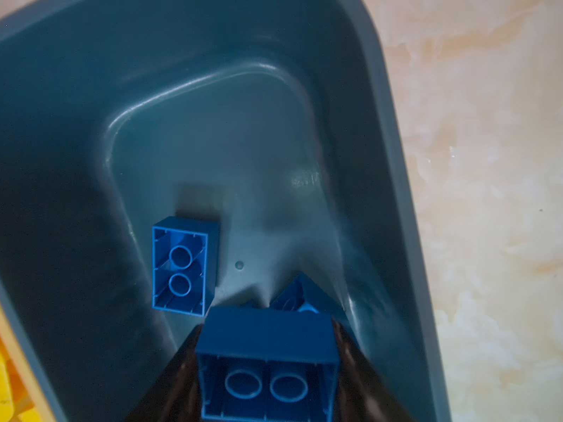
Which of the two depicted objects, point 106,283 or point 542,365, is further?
point 542,365

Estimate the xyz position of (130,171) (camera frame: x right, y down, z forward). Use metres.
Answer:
(-0.096, -0.024, 0.142)

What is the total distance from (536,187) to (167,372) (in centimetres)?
19.9

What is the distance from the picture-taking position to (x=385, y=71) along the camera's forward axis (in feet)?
0.235

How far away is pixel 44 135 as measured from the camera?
106 mm

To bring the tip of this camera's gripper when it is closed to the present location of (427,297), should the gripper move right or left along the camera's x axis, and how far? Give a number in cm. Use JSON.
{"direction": "right", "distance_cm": 5.8}

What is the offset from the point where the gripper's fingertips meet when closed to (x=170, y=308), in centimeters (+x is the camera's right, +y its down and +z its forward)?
(-5.7, 0.6, 4.0)

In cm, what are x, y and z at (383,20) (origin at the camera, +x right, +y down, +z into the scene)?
(5.4, -9.5, 12.6)

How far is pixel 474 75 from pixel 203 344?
0.177 meters

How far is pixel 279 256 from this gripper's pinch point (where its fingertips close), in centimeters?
6.1

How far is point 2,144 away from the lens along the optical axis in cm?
9.1

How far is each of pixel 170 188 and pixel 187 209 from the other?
0.053ft

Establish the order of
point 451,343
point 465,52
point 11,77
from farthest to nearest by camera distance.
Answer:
point 451,343 > point 465,52 > point 11,77

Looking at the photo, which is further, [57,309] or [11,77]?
[57,309]

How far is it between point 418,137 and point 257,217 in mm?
102

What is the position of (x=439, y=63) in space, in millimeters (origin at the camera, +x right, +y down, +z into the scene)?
(84, -74, 130)

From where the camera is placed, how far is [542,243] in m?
0.151

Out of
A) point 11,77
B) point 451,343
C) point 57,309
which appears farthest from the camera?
point 451,343

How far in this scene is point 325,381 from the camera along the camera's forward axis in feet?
0.256

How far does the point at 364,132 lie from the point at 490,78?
0.100 metres

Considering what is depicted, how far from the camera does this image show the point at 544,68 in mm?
131

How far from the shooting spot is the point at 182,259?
13.3cm

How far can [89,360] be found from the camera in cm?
11.6

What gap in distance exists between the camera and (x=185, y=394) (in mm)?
60

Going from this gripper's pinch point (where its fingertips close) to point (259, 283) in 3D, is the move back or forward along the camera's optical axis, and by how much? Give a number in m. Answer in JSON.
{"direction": "forward", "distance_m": 0.061}

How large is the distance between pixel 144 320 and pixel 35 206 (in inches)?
3.54

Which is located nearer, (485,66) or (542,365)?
(485,66)
